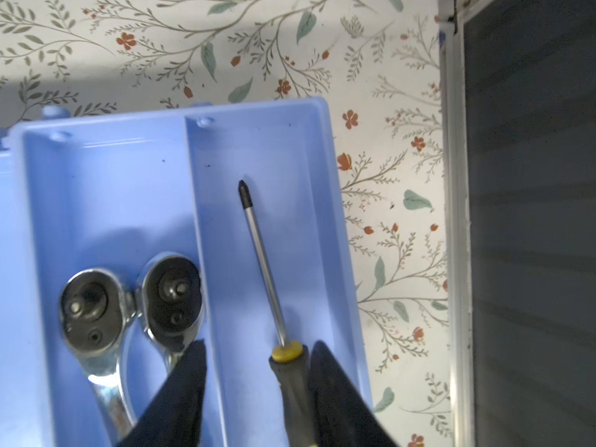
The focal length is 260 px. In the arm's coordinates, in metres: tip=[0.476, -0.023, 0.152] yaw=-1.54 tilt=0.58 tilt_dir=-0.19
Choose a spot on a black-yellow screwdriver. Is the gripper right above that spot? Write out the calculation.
Black-yellow screwdriver: pixel (289, 359)
Going straight down, the gripper lands at: (247, 328)
Error right in the image ≈ 0.018 m
Error up in the image ≈ -0.011 m
Image right, in the arm's axes = (cos(yaw), sin(yaw)) = (cos(-1.54), sin(-1.54)) = (0.031, -1.000)
Image up, in the arm's axes = (-sin(yaw), cos(yaw)) = (1.000, 0.031)
Move = error right * image right + error up * image up = 0.018 * (0.031, -1.000) + (-0.011) * (1.000, 0.031) = (-0.010, -0.018) m
New position = tip + move = (0.476, -0.023) + (-0.010, -0.018) = (0.466, -0.041) m
Length of the move = sqrt((-0.010)^2 + (-0.018)^2) = 0.021 m
Lined up (within 0.02 m)? 0.021 >= 0.02, so no
